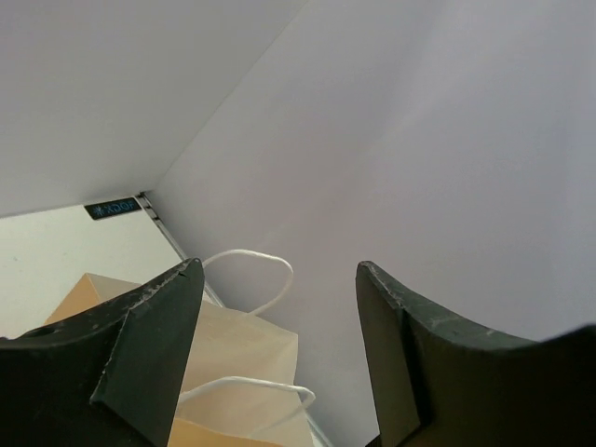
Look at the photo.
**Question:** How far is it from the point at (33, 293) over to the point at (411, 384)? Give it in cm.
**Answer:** 54.6 centimetres.

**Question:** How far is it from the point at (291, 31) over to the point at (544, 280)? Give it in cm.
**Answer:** 54.2 centimetres.

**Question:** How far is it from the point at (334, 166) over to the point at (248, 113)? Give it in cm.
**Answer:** 18.6 centimetres.

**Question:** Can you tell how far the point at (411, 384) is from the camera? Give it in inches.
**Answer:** 3.2 inches.

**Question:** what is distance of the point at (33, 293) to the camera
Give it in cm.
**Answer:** 48.0 centimetres.

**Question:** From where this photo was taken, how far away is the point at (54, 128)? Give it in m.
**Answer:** 0.456 metres.

